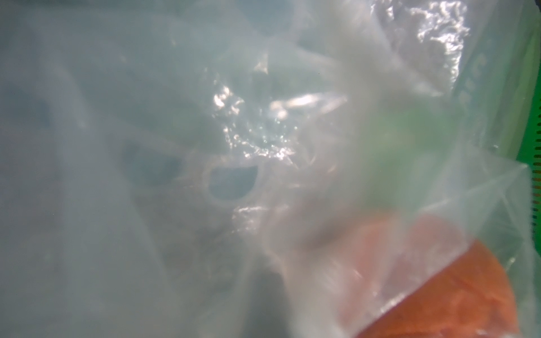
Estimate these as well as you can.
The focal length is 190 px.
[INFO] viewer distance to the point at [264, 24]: 66 millimetres
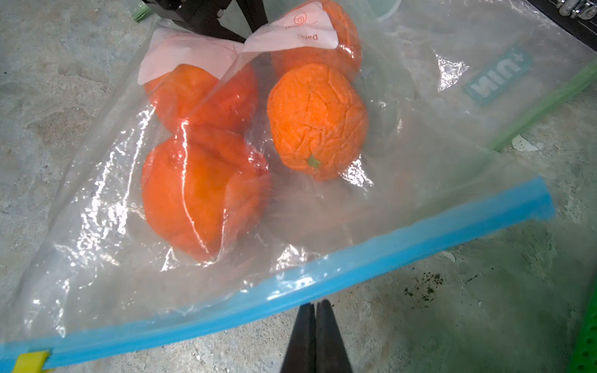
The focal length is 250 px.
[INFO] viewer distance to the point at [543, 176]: 188 millimetres
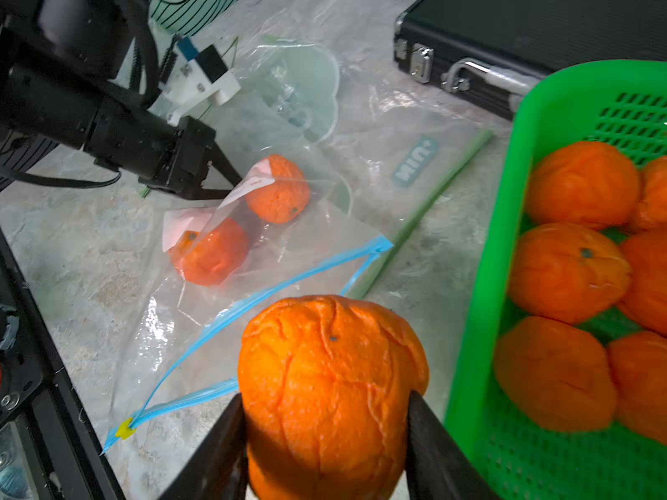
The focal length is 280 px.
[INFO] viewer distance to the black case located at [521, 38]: 302 millimetres
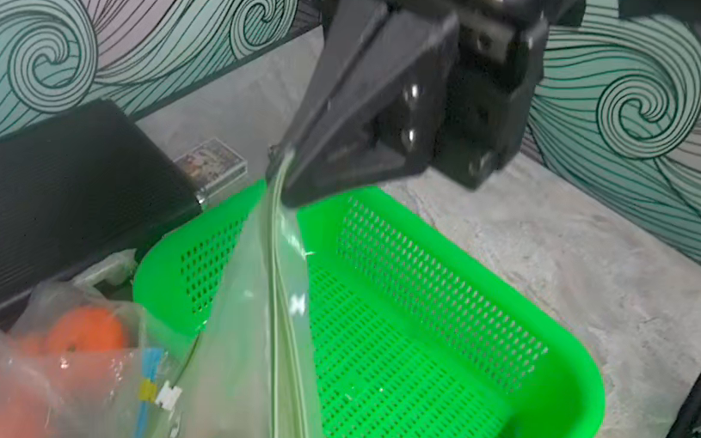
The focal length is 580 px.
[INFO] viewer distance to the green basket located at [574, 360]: 489 millimetres
